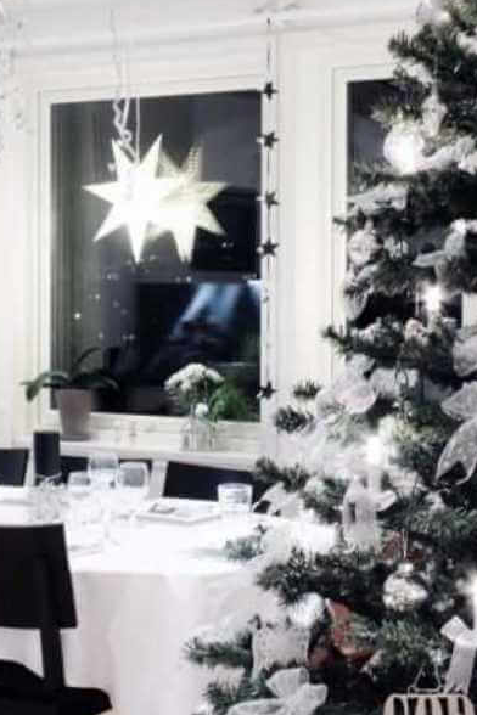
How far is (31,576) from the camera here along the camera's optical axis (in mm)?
3061

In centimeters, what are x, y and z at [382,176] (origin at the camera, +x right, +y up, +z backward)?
(20, 25, -190)

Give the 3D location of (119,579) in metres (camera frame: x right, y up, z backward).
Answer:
(-0.27, -0.51, -3.13)

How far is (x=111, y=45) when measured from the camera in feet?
18.9

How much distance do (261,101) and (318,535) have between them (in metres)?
3.88

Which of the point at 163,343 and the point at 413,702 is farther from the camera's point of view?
the point at 163,343

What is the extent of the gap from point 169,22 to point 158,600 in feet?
10.4

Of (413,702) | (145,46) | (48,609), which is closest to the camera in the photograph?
(413,702)

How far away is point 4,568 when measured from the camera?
307 centimetres

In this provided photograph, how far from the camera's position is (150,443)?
19.3 feet

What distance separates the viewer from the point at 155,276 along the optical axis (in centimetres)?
597

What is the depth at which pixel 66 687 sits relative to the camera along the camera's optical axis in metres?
3.12

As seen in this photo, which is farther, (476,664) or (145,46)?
(145,46)

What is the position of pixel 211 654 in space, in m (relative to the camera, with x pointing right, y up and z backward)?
(-0.04, -0.42, -1.97)

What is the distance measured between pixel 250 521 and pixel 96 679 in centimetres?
78

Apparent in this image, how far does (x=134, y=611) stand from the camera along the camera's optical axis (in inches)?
122

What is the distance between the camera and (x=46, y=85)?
616 cm

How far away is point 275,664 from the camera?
1906mm

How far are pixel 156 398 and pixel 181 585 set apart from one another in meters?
2.91

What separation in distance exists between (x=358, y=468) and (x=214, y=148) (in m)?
4.13

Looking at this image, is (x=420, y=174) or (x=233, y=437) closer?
(x=420, y=174)

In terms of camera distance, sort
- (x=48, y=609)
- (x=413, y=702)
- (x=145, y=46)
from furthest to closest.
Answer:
(x=145, y=46) → (x=48, y=609) → (x=413, y=702)

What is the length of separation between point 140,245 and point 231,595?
3.12 meters
